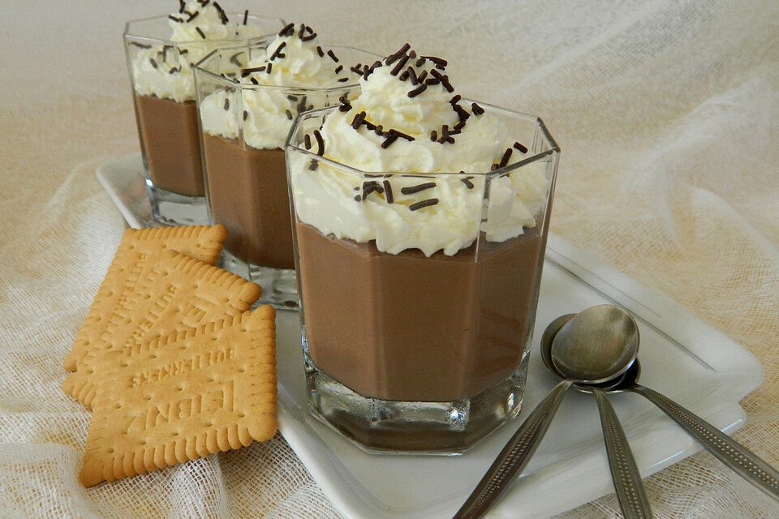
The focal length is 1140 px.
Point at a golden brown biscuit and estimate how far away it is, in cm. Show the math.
Position in the image: (183, 396)
Edges: (84, 453), (274, 348)
Size in the image = sqrt((274 - 84)^2 + (453 - 348)^2) = 217 px
Physical size: about 6.7 cm
Depth = focal length * physical size / size in the image = 1140 * 6.7 / 217 = 35.2 cm
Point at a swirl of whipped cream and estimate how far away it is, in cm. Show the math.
Position in the image: (421, 153)
Edges: (294, 153), (548, 187)
Size in the image = sqrt((548 - 294)^2 + (187 - 153)^2) = 256 px
Physical size: about 7.1 cm
Depth = focal length * physical size / size in the image = 1140 * 7.1 / 256 = 31.6 cm
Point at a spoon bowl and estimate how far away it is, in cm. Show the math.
Position in the image: (596, 345)
Edges: (553, 366), (637, 324)
Size in the image = sqrt((637 - 553)^2 + (366 - 324)^2) = 94 px
Physical size: about 3.1 cm
Depth = focal length * physical size / size in the image = 1140 * 3.1 / 94 = 37.6 cm
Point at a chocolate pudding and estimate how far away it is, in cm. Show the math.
Position in the image: (417, 315)
Edges: (305, 312), (534, 315)
Size in the image = sqrt((534 - 305)^2 + (315 - 312)^2) = 229 px
Physical size: about 6.6 cm
Depth = focal length * physical size / size in the image = 1140 * 6.6 / 229 = 32.9 cm
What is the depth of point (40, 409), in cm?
37.9
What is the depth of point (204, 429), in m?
0.343
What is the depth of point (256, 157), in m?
0.400
